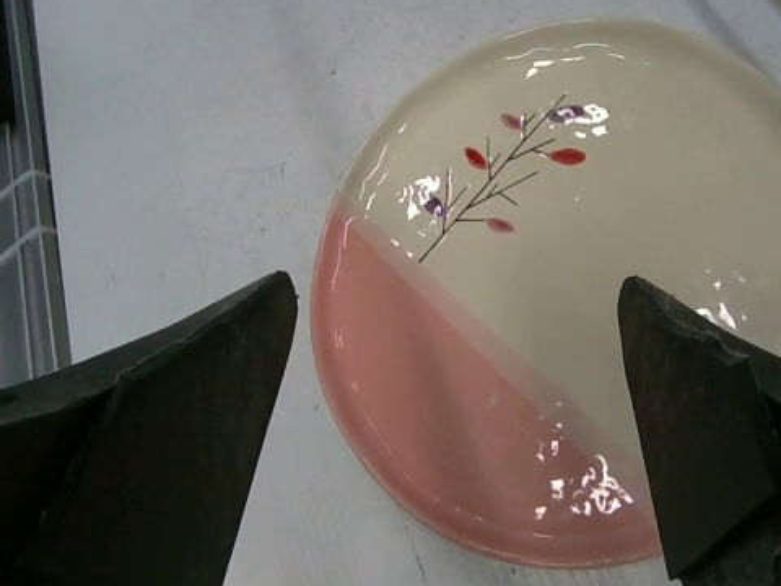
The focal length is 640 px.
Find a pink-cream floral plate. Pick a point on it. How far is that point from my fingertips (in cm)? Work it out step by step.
Where the fingertips would meet: pixel (455, 292), depth ≈ 14.9 cm
Pink-cream floral plate: pixel (581, 155), depth ≈ 26.4 cm
Ahead = object depth - fingertip depth = 26.4 - 14.9 = 11.5 cm
Right of the fingertips ≈ 4.7 cm
Down from the fingertips ≈ -4.4 cm
Distance = √(ahead² + right² + down²) = √(11.5² + 4.7² + (-4.4)²) = 13.2 cm
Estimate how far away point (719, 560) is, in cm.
8.9
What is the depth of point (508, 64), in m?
0.29
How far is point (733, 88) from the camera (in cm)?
24.9
